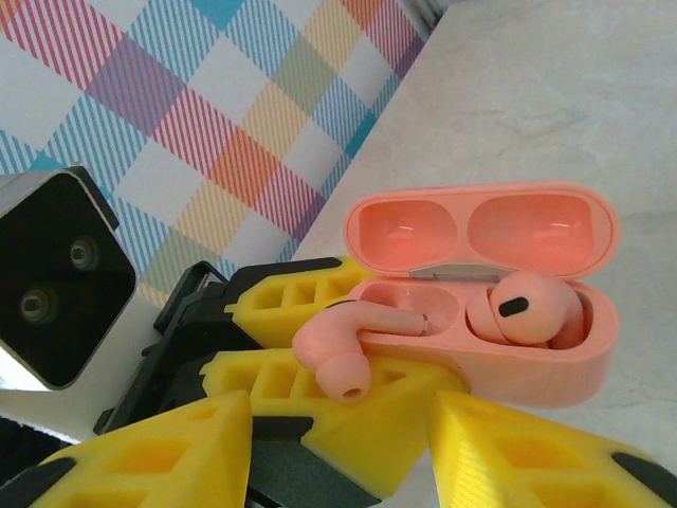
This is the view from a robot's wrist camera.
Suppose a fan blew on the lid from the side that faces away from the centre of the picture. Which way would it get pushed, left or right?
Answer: left
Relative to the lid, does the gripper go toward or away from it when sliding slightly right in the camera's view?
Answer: toward
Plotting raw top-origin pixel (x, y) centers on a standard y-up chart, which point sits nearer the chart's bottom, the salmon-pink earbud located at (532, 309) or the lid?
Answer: the lid
